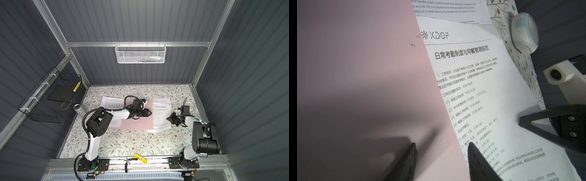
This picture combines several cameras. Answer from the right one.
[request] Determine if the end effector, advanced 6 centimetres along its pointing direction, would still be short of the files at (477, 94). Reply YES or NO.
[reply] YES.
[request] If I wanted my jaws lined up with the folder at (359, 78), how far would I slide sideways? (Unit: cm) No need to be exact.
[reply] Left: 6 centimetres.
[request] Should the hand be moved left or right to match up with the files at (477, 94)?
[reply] Right.
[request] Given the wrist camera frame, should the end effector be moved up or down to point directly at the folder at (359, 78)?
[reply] Up.
